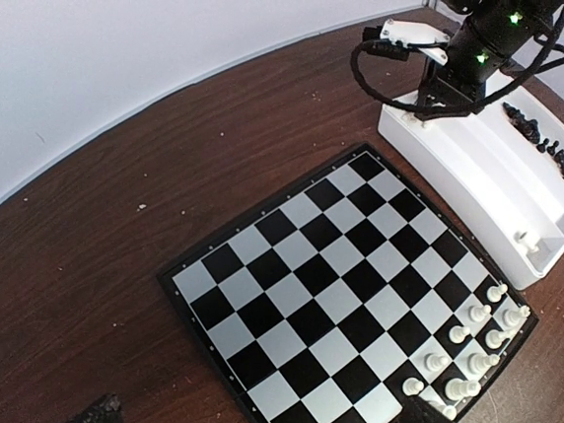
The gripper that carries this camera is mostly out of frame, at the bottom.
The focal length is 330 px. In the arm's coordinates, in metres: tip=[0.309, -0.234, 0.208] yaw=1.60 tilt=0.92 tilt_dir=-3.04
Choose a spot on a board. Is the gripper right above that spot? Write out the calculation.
Board: pixel (318, 301)
Where the gripper would land: (283, 412)
Offset right in the picture ≈ 0.034 m
Offset up in the picture ≈ 0.097 m
Picture right, in the arm's axes = (cos(yaw), sin(yaw)) = (cos(1.60), sin(1.60)) = (-0.029, 1.000)
Picture up, in the arm's axes = (-sin(yaw), cos(yaw)) = (-1.000, -0.029)
Move = offset right × picture right + offset up × picture up = 0.034 × (-0.029, 1.000) + 0.097 × (-1.000, -0.029) = (-0.098, 0.031) m
Goal = tip + move = (0.309, -0.234) + (-0.098, 0.031) = (0.211, -0.203) m
Distance to move = √((-0.098)² + 0.031²) = 0.103 m
Lined up (within 0.02 m)? 0.103 ≥ 0.02, so no
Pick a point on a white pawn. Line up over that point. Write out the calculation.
White pawn: pixel (458, 389)
Where the gripper would land: (283, 412)
Offset right in the picture ≈ 0.155 m
Offset up in the picture ≈ 0.004 m
Picture right, in the arm's axes = (cos(yaw), sin(yaw)) = (cos(1.60), sin(1.60)) = (-0.029, 1.000)
Picture up, in the arm's axes = (-sin(yaw), cos(yaw)) = (-1.000, -0.029)
Move = offset right × picture right + offset up × picture up = 0.155 × (-0.029, 1.000) + 0.004 × (-1.000, -0.029) = (-0.008, 0.155) m
Goal = tip + move = (0.309, -0.234) + (-0.008, 0.155) = (0.301, -0.079) m
Distance to move = √((-0.008)² + 0.155²) = 0.155 m
Lined up before the move (within 0.02 m)? 0.155 ≥ 0.02, so no
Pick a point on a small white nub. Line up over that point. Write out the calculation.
Small white nub: pixel (458, 332)
Where the gripper would land: (283, 412)
Offset right in the picture ≈ 0.163 m
Offset up in the picture ≈ 0.056 m
Picture right, in the arm's axes = (cos(yaw), sin(yaw)) = (cos(1.60), sin(1.60)) = (-0.029, 1.000)
Picture up, in the arm's axes = (-sin(yaw), cos(yaw)) = (-1.000, -0.029)
Move = offset right × picture right + offset up × picture up = 0.163 × (-0.029, 1.000) + 0.056 × (-1.000, -0.029) = (-0.061, 0.161) m
Goal = tip + move = (0.309, -0.234) + (-0.061, 0.161) = (0.248, -0.073) m
Distance to move = √((-0.061)² + 0.161²) = 0.172 m
Lined up before the move (within 0.02 m)? 0.172 ≥ 0.02, so no
